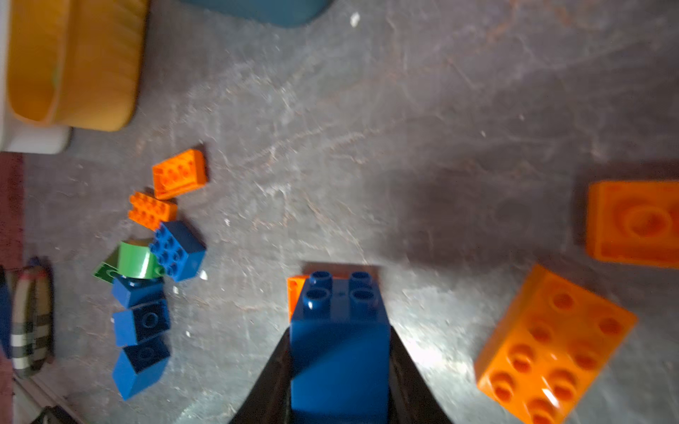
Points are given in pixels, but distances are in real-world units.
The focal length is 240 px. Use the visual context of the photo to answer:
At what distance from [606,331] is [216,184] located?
264 mm

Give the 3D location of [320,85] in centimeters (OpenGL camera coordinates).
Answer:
(-1.1, 8.3, -17.6)

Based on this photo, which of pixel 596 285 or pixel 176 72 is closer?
pixel 596 285

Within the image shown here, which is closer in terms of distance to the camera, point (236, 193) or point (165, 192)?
point (236, 193)

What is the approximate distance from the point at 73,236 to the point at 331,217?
43.2 centimetres

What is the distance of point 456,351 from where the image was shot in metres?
0.139

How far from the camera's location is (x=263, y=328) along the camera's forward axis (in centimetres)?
20.0

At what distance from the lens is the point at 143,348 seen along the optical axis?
0.250m

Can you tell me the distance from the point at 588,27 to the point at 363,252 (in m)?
0.157

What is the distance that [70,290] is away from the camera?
1.189ft

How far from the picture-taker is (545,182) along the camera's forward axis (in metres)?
0.121

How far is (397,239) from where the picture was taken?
0.501ft

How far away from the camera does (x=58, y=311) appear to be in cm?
38.2

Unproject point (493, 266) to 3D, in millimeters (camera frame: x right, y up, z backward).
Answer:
(87, -31, -131)

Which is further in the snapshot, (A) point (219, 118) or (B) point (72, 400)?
(B) point (72, 400)

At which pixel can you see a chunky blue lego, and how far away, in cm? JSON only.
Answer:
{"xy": [340, 352], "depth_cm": 7.5}

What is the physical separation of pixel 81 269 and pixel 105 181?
0.139 m

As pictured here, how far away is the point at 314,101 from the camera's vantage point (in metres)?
0.178
